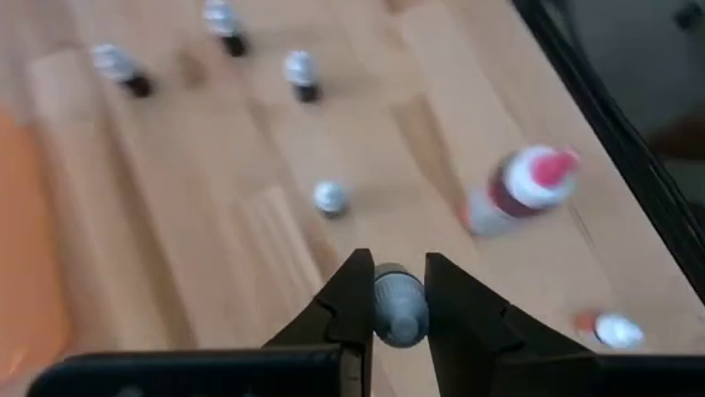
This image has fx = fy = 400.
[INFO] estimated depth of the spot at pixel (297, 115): 302mm.
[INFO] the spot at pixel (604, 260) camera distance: 273mm.
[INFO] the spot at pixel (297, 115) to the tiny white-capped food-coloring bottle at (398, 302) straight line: 235mm.
